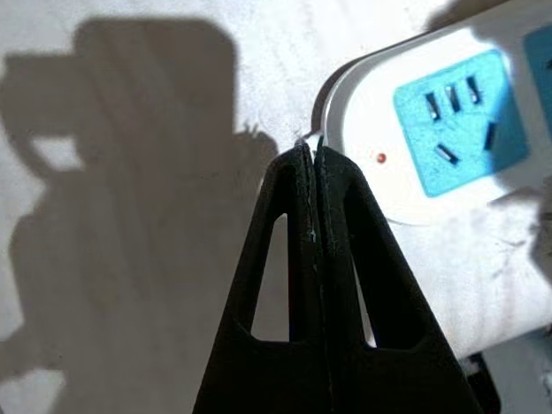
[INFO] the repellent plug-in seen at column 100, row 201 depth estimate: not in frame
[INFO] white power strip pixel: column 455, row 125
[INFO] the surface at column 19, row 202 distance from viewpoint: 19.9 cm
